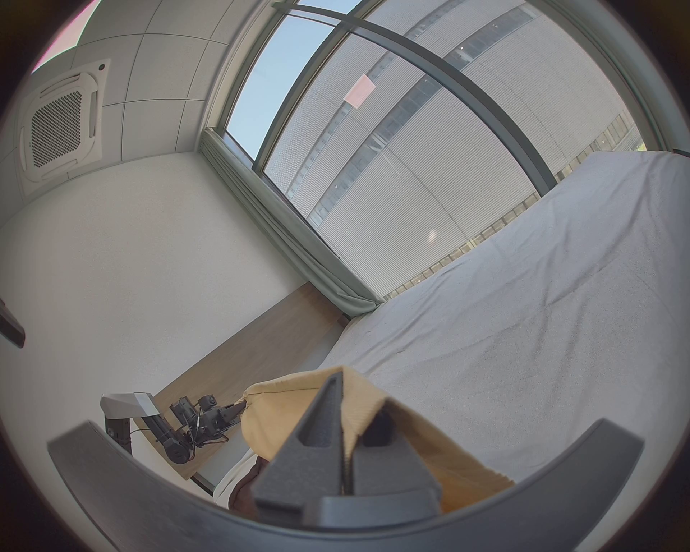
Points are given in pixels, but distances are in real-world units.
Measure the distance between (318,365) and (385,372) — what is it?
68.1cm

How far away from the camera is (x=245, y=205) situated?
142.4cm

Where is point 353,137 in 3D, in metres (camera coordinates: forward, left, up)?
(1.046, -0.066, 0.910)

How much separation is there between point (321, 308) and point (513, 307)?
1217 millimetres

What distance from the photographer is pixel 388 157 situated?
100.7 cm

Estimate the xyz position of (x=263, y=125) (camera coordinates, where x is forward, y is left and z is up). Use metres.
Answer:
(1.313, 0.717, 1.358)

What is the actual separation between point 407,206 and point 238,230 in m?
1.286

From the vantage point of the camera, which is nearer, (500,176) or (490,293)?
(490,293)

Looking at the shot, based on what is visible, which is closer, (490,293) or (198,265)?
(490,293)

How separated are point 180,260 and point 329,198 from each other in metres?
1.129

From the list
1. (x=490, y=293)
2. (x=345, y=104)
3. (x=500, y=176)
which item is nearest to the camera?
(x=490, y=293)

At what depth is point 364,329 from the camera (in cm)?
109.3

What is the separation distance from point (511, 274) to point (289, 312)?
48.34 inches

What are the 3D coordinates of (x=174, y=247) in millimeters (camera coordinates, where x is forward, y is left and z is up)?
(1006, 1163, 205)

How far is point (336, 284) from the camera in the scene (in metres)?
1.348

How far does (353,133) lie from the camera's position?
1036mm

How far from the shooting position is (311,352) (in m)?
1.171

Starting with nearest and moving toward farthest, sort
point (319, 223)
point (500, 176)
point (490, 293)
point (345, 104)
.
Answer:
point (490, 293)
point (500, 176)
point (345, 104)
point (319, 223)

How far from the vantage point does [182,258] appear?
1010 mm

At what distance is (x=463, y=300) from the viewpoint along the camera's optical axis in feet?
1.927

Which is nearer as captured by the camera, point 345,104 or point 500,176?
point 500,176

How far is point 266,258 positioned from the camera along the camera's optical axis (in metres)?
1.401

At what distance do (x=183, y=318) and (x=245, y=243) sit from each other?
2.380 feet
